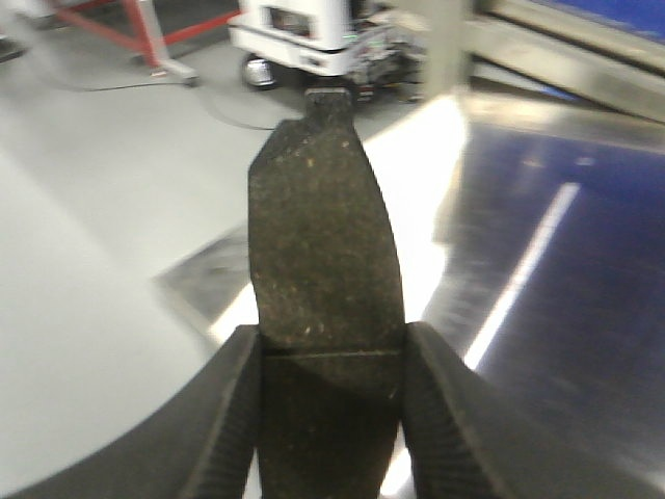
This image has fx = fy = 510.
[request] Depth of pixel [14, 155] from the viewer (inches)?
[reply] Approximately 91.2 inches
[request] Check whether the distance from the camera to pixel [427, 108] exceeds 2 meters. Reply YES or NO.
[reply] NO
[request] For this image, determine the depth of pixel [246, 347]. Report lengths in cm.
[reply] Approximately 10.7 centimeters
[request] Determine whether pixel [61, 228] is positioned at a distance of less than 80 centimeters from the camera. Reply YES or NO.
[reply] NO
